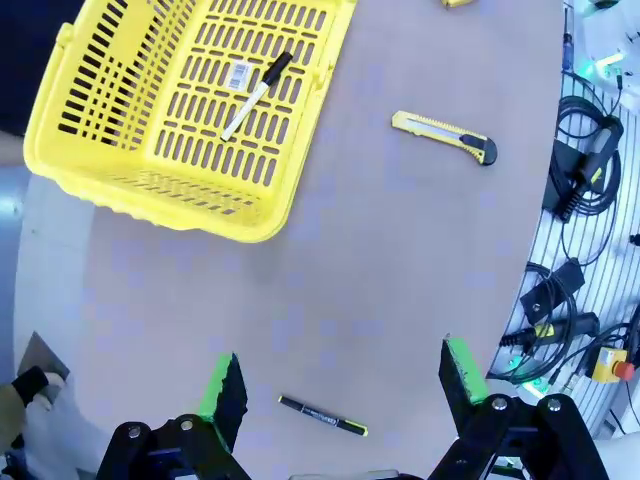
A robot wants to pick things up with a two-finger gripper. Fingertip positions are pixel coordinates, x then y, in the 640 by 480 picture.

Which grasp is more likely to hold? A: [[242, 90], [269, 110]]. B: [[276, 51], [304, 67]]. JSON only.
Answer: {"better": "A", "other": "off_balance"}

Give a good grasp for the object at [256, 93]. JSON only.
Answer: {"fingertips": [[247, 91], [268, 104]]}

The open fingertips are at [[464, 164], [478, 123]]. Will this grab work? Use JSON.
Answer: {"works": true}

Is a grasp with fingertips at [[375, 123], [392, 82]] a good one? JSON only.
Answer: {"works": false, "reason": "misses"}

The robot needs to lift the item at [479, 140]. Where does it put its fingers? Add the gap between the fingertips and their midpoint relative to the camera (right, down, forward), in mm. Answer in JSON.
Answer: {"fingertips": [[442, 151], [451, 119]], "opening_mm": 46, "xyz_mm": [164, -136, 425]}

